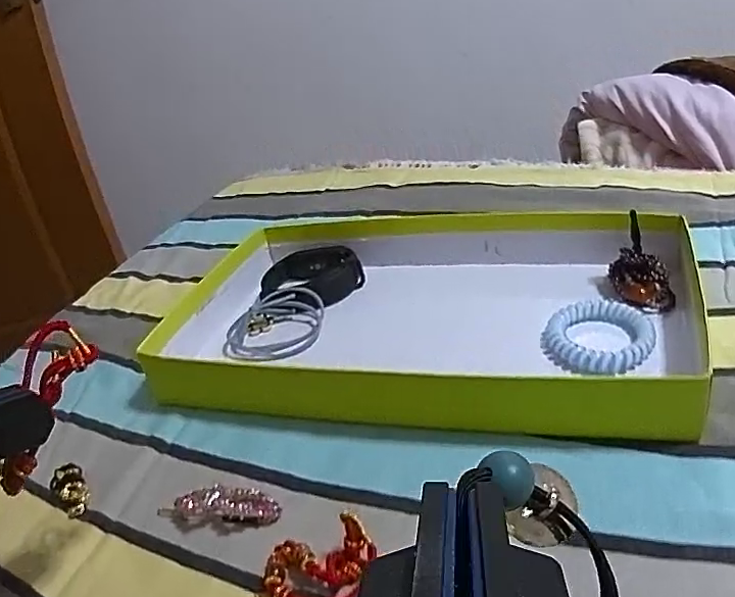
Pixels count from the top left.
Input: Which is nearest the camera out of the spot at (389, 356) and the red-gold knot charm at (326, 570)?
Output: red-gold knot charm at (326, 570)
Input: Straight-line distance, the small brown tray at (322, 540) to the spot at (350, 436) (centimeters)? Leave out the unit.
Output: not in this picture
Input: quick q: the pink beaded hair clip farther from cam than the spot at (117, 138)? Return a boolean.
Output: false
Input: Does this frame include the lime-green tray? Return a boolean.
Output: true
